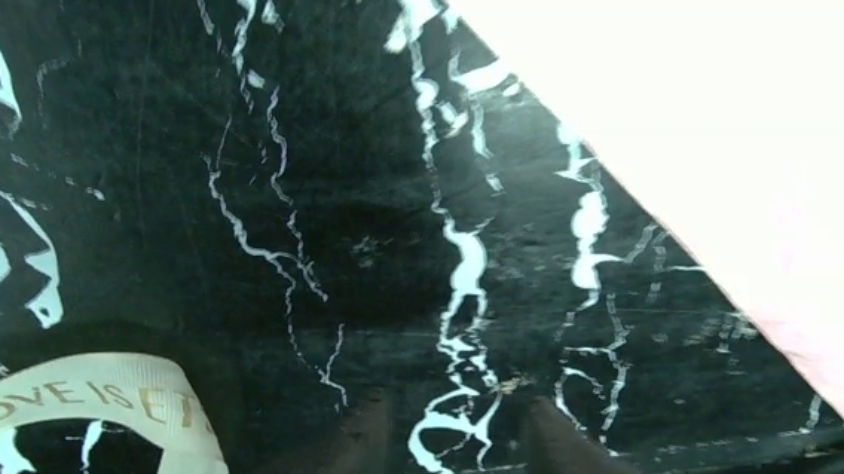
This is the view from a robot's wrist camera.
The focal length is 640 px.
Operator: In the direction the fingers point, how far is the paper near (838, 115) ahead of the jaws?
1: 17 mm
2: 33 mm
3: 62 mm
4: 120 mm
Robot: 3
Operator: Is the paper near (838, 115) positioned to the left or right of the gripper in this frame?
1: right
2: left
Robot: 1
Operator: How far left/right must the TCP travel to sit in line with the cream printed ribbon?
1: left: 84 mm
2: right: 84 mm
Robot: 1
